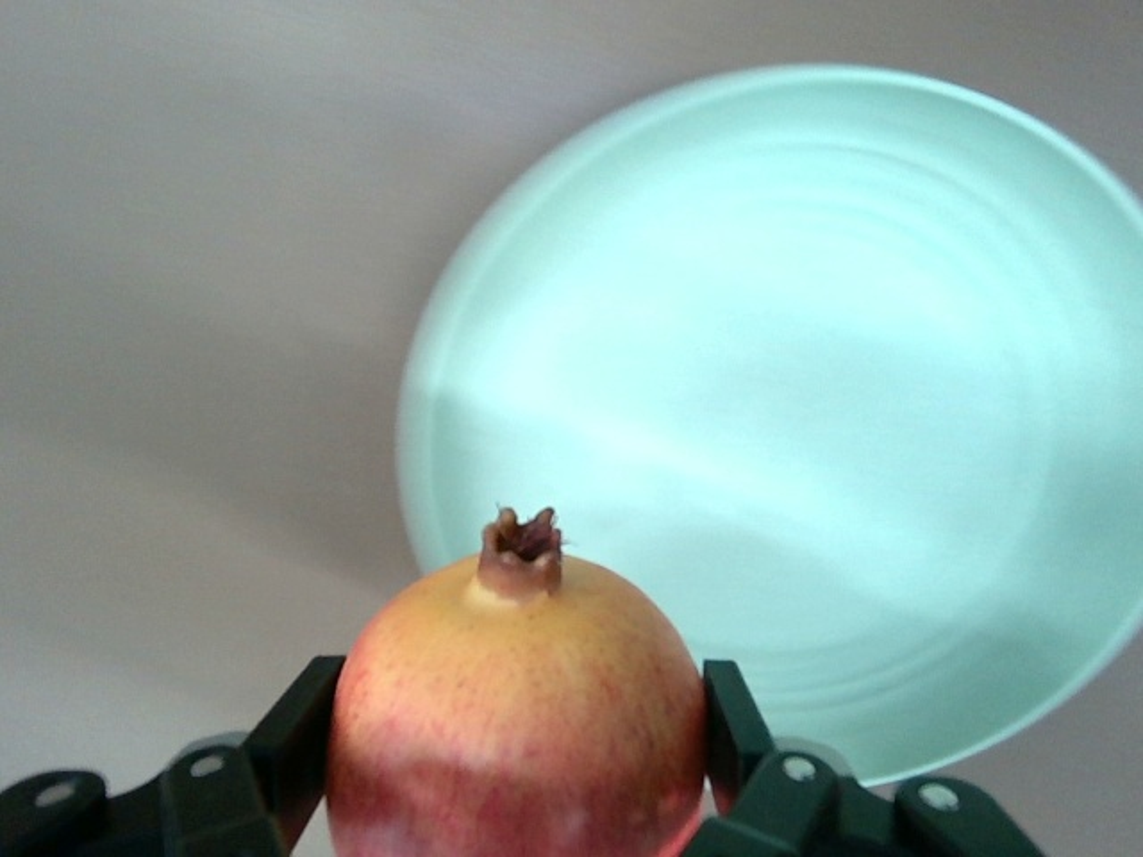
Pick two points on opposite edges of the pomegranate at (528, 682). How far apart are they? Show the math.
True size ~ 6.8 cm
Opposite edges: (338, 682), (700, 682)
Apparent size = 700 - 338 = 362 px
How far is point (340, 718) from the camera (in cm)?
12.5
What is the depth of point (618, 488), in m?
0.234
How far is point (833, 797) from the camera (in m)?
0.102
